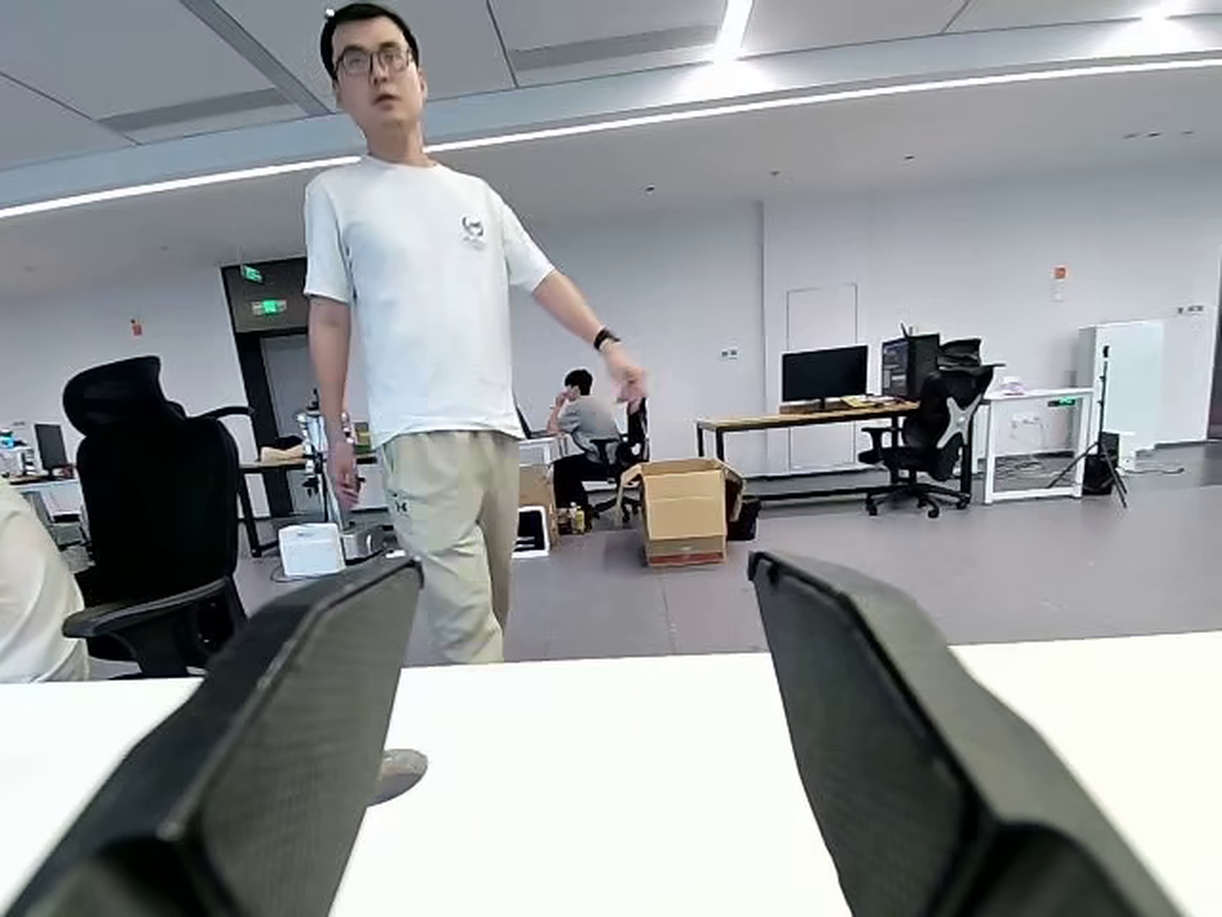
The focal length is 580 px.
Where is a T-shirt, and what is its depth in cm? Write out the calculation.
Position in the image: (417, 247)
Edges: (429, 169), (429, 430)
Size in the image = 430 - 169 = 261 px
True size ≈ 48.6 cm
Depth = focal length × true size / size in the image = 580 × 48.6 / 261 = 108.0 cm
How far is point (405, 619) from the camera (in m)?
0.095
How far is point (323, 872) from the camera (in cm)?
6.8
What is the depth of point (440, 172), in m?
1.097
